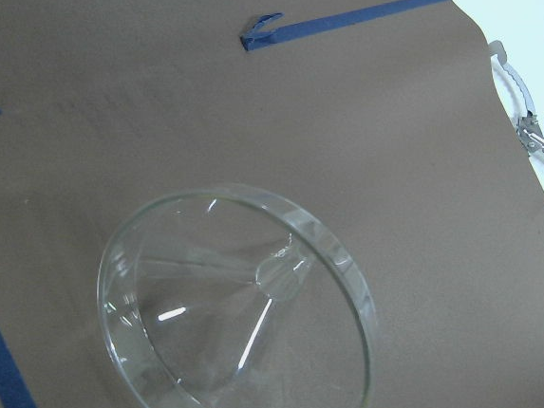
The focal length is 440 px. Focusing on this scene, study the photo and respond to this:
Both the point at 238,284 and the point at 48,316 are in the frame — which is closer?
the point at 48,316

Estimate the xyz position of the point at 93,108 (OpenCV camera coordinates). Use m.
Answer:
(-0.085, -0.046, 0.210)

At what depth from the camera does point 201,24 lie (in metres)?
0.248

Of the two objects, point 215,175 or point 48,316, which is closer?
point 48,316

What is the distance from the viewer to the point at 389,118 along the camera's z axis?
0.303 metres

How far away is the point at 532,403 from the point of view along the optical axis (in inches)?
12.05

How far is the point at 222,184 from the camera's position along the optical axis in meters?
0.232

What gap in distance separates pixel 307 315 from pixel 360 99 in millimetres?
146

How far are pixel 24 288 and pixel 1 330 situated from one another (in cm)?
1.8

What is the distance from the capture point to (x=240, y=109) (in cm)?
24.7

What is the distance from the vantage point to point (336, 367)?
0.793 feet

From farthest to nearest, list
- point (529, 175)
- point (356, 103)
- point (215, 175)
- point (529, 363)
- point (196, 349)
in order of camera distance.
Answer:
point (529, 175), point (529, 363), point (356, 103), point (215, 175), point (196, 349)

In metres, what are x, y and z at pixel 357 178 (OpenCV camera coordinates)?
(0.054, -0.016, 0.277)

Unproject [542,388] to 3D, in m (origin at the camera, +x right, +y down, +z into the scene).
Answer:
(0.194, 0.133, 0.316)

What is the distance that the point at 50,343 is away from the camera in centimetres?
18.0

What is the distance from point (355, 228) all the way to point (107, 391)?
15.9cm

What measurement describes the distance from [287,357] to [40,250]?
0.428ft

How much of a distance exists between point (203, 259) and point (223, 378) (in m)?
0.058

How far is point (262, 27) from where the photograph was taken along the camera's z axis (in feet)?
0.879

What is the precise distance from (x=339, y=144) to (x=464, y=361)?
6.37 inches

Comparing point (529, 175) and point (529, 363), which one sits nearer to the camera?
point (529, 363)

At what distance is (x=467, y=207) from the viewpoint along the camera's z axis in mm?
321

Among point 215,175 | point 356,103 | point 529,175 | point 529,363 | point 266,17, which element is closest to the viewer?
point 215,175
